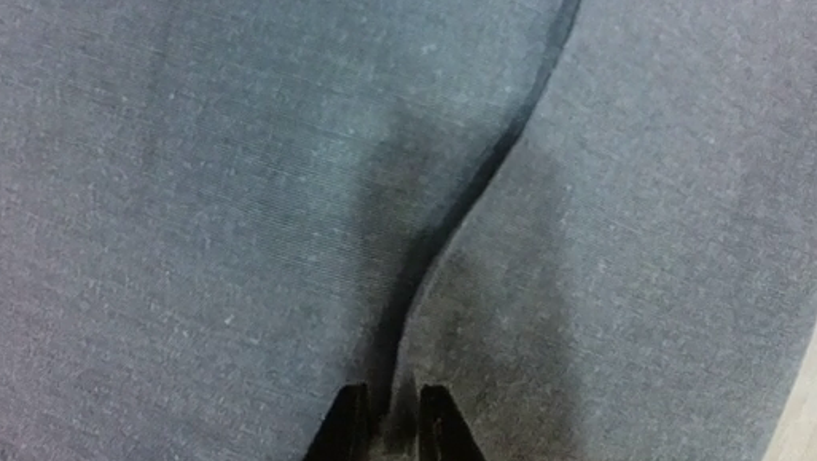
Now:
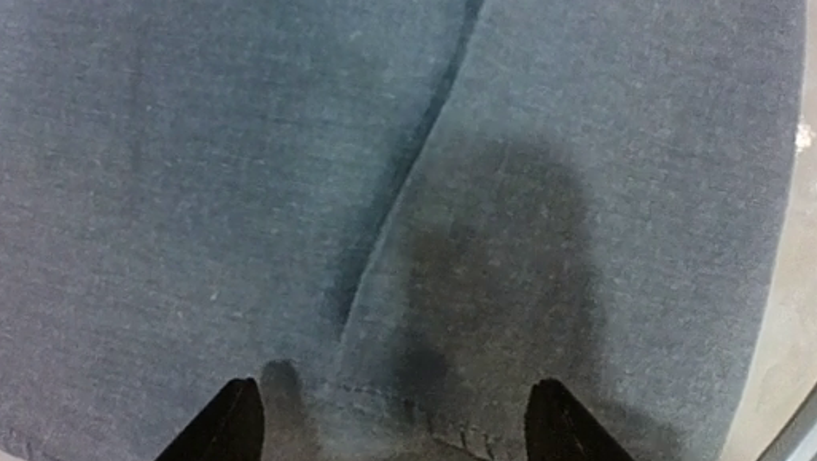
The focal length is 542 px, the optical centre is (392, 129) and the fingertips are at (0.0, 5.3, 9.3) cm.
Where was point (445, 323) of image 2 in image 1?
[482, 372]
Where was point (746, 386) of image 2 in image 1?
[766, 456]
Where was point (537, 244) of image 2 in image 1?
[589, 300]
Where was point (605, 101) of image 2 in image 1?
[678, 155]
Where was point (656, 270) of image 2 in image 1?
[704, 336]
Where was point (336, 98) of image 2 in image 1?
[399, 117]
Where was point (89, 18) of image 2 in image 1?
out of view
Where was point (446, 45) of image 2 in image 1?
[525, 73]
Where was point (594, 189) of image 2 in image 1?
[655, 246]
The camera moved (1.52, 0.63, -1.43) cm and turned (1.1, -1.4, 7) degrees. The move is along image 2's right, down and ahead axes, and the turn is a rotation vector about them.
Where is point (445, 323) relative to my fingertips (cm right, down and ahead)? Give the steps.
Same point in image 1: (482, 372)
Lens distortion: too large to triangulate
Depth by eye ~ 11.3 cm
Right of the camera ~ 1.2 cm
Down from the camera ~ 4.2 cm
Offset = (right, down, depth) - fingertips = (1.2, 4.2, 11.3) - (0.0, 5.3, 9.3) = (1.2, -1.1, 2.0) cm
Between the fingers? no
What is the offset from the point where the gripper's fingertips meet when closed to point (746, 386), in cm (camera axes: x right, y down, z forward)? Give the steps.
Same point in image 1: (766, 456)
Lens distortion: too large to triangulate
Depth by eye ~ 11.4 cm
Right of the camera ~ 9.6 cm
Down from the camera ~ 7.0 cm
Offset = (right, down, depth) - fingertips = (9.6, 7.0, 11.4) - (0.0, 5.3, 9.3) = (9.6, 1.7, 2.1) cm
Between the fingers? no
